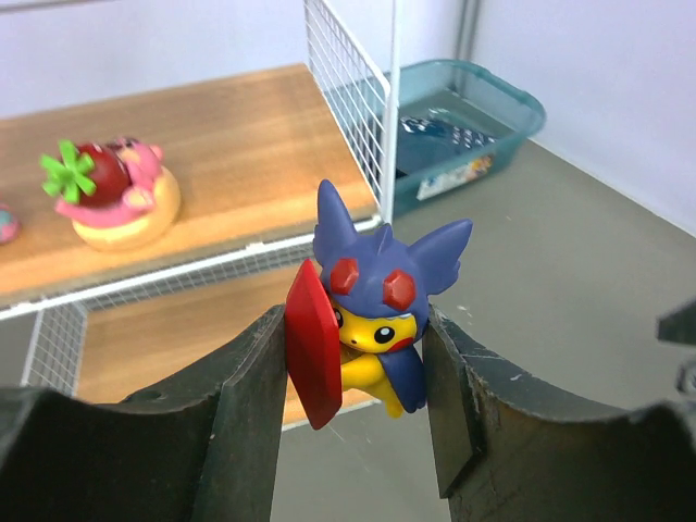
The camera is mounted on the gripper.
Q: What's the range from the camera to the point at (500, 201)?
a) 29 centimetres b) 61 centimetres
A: b)
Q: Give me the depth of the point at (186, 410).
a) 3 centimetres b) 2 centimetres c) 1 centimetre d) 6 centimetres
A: d)
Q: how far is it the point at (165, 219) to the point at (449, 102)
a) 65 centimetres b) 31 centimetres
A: a)
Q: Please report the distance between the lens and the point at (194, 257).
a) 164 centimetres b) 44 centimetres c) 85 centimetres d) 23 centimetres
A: d)
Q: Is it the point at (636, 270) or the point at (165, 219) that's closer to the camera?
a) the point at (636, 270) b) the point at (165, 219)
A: b)
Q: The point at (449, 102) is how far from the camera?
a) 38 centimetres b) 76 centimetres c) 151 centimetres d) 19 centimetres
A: b)
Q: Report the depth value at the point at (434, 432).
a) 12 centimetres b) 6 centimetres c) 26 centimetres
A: a)
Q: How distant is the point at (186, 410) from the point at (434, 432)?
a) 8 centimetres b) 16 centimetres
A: a)
